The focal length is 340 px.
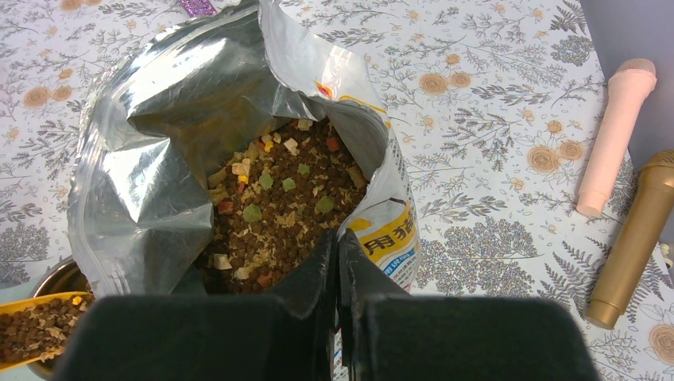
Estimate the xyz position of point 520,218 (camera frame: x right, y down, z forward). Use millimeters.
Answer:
(223, 30, 422)

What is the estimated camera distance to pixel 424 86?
0.500m

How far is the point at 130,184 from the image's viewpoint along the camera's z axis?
19.8cm

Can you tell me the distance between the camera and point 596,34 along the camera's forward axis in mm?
525

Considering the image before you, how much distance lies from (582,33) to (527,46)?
89mm

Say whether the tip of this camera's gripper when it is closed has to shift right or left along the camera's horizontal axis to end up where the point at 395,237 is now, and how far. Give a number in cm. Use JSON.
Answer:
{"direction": "right", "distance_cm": 2.8}

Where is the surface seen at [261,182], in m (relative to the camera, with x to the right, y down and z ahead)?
(-0.073, -0.011, 0.320)

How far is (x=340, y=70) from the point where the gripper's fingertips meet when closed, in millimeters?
118

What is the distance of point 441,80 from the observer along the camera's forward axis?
1.650ft

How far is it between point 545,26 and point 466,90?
182mm

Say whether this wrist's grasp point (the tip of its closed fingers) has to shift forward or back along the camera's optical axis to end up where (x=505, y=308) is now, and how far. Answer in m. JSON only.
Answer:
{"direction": "back", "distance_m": 0.116}

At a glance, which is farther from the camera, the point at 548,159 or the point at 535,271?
the point at 548,159

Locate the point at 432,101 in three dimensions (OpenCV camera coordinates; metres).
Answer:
(0.132, -0.133, 0.491)

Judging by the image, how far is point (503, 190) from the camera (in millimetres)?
435

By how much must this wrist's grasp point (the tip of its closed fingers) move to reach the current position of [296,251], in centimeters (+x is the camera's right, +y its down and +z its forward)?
(-3.4, 2.7, 12.6)

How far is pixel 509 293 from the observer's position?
0.391 meters

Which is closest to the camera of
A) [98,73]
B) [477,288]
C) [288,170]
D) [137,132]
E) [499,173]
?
[137,132]

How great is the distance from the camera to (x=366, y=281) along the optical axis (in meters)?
0.089

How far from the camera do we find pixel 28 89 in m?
0.540

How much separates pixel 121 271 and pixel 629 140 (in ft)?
1.822

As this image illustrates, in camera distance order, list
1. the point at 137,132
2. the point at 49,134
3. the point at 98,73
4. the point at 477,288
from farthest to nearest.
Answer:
the point at 98,73
the point at 49,134
the point at 477,288
the point at 137,132

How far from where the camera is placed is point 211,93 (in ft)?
0.701

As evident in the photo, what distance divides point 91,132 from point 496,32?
555 millimetres

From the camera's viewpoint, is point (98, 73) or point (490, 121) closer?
point (490, 121)

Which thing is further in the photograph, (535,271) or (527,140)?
(527,140)

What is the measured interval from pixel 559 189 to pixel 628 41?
0.259 metres

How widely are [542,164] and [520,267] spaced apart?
0.469 ft
